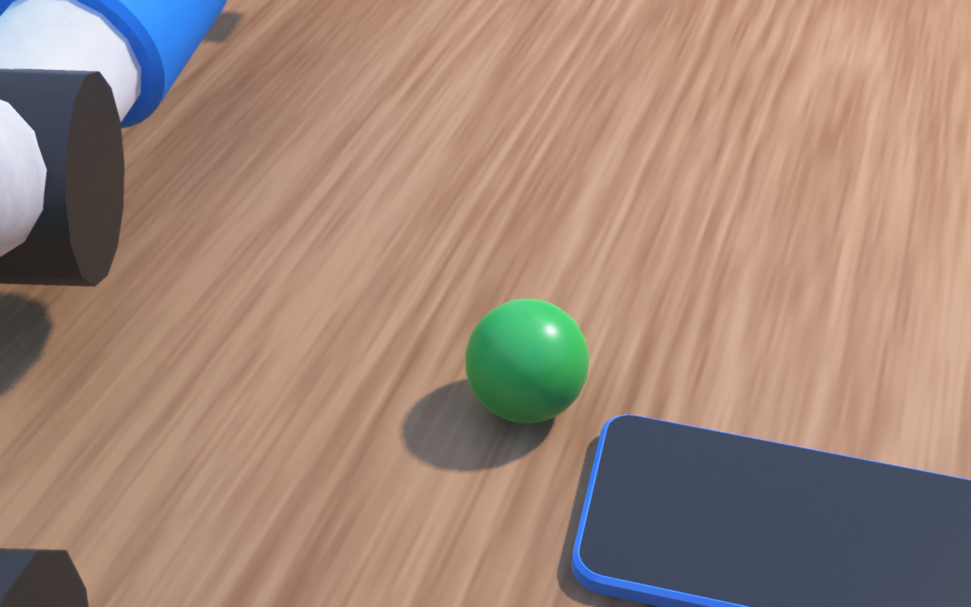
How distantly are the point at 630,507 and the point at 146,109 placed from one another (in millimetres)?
241

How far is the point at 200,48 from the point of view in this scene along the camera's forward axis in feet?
2.11

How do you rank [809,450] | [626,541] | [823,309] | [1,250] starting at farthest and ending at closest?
[823,309] > [809,450] > [626,541] > [1,250]

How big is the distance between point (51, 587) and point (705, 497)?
0.815 ft

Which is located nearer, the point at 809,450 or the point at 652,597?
the point at 652,597

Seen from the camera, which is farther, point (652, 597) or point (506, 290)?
point (506, 290)

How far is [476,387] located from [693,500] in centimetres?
8.1

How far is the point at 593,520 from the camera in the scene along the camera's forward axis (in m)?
0.41

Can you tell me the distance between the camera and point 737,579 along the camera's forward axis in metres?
0.40

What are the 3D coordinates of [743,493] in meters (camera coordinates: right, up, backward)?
(0.084, -0.062, -0.421)

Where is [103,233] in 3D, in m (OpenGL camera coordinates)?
(-0.134, 0.025, -0.453)

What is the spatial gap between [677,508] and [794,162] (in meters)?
0.23

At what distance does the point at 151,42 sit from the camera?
1.568 feet

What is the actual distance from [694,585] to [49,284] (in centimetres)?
23.7

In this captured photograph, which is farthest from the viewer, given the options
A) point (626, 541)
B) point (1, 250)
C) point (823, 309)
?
point (823, 309)

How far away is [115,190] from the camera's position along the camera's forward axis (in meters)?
0.47

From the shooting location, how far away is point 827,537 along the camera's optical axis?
40.9cm

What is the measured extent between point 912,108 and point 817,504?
280mm

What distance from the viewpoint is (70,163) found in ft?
1.35

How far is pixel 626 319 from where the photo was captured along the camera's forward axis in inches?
19.62

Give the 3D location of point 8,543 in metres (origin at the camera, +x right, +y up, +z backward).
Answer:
(-0.149, -0.075, -0.404)

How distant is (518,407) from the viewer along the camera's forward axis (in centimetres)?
43.1
